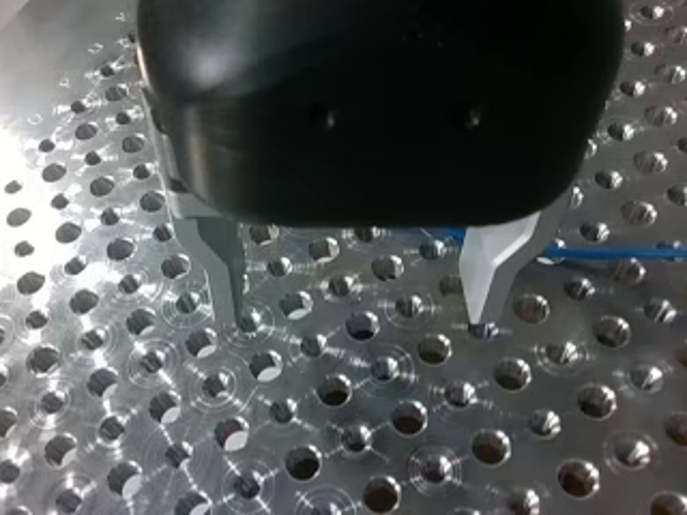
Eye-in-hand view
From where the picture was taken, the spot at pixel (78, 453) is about 6.4 inches away.
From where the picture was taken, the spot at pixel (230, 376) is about 6.8 inches away.
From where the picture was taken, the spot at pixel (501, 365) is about 6.7 inches away.
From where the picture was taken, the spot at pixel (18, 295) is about 7.6 inches away.
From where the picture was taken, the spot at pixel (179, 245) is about 7.8 inches away.
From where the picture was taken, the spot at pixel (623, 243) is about 7.3 inches away.
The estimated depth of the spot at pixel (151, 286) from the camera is 7.5 inches.
